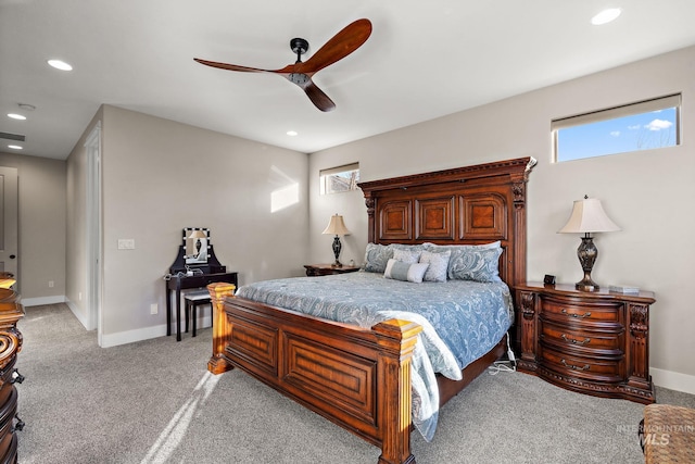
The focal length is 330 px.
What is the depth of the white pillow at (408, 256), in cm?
368.4
